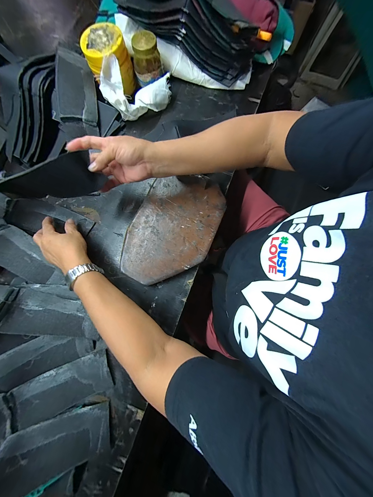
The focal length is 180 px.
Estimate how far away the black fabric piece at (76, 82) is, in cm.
41.1
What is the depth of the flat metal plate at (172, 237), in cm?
38.7
